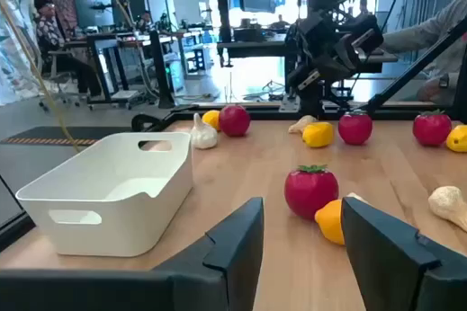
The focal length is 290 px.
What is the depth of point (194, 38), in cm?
499.4
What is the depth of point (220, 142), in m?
0.64
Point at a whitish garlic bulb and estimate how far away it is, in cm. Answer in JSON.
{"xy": [295, 129], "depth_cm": 65.9}
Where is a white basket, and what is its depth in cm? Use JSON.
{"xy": [101, 203], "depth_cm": 28.9}
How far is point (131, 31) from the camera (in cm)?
407.3
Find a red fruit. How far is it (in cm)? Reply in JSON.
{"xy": [311, 184], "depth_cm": 35.4}
